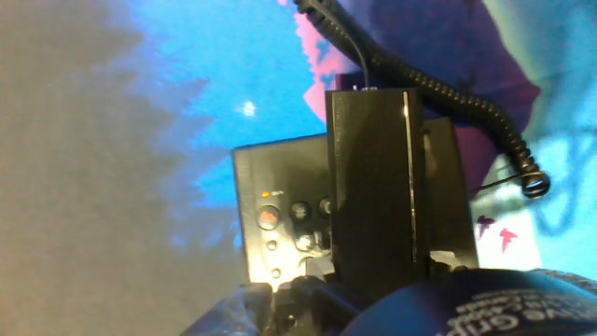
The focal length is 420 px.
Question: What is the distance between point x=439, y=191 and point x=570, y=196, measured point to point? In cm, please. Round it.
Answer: As the crow flies, point x=439, y=191 to point x=570, y=196 is 11 centimeters.

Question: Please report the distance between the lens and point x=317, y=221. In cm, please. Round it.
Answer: Point x=317, y=221 appears at a camera distance of 27 centimeters.

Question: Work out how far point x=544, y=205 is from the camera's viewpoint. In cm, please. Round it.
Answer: Measured from the camera, point x=544, y=205 is 30 centimeters away.

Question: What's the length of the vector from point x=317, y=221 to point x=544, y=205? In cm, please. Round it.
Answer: Point x=317, y=221 and point x=544, y=205 sit about 17 centimeters from each other.

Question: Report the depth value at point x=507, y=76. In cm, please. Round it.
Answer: The range from the camera to point x=507, y=76 is 28 centimeters.

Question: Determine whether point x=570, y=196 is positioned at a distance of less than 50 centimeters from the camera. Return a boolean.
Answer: true

